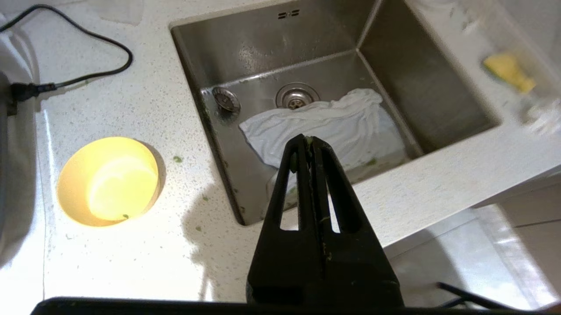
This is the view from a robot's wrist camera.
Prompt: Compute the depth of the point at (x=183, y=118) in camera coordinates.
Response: approximately 43.0 centimetres

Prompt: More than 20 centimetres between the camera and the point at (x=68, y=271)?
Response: yes

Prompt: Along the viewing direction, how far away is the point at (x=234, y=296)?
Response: approximately 35.0 centimetres

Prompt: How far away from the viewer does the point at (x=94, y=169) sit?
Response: approximately 39.1 centimetres

